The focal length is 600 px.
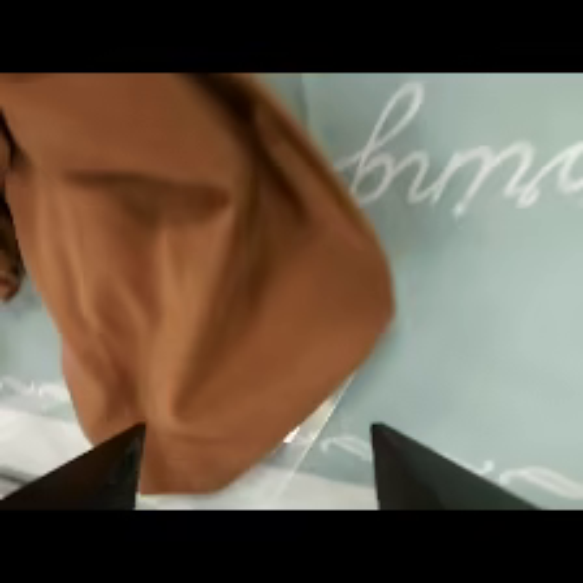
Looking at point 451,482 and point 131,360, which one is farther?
point 131,360

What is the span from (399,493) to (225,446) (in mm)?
117

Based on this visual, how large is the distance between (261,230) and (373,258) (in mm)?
43

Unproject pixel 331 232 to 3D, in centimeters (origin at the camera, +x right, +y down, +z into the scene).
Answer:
(2.9, -3.4, 22.0)

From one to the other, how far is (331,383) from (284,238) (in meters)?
0.063

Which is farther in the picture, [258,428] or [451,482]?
[258,428]

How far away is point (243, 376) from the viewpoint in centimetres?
25.1

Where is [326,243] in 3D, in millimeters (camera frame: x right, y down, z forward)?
(27, -30, 222)

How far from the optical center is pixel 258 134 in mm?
217

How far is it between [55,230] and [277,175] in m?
0.099

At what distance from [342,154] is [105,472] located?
137 mm

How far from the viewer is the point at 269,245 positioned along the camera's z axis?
0.229 m

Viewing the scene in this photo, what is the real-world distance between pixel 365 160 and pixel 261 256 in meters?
0.052

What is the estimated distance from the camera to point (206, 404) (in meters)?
0.258

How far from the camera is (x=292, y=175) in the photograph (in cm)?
21.8

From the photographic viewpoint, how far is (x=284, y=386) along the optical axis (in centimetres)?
25.0

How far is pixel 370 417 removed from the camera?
0.833 ft

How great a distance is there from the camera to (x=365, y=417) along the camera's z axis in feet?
0.837

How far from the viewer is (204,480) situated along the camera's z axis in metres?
0.289

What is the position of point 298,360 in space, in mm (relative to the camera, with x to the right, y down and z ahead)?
(18, 15, 243)
